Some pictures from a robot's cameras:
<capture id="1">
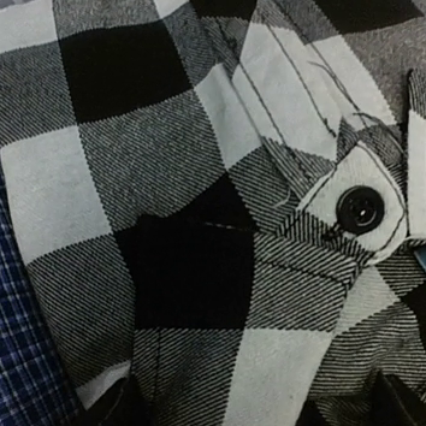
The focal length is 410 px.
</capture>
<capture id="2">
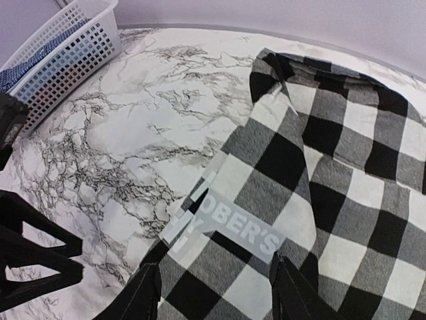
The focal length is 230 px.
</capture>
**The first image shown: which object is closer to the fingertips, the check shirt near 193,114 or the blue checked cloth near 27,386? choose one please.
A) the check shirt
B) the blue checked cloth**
B

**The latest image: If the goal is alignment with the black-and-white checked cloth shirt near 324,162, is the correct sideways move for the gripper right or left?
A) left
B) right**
B

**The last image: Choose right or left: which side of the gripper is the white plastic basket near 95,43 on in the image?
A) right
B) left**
B

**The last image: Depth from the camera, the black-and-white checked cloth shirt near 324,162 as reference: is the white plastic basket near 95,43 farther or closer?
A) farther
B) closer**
A

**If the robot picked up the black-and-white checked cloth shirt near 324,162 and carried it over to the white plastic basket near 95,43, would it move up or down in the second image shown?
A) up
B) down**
A

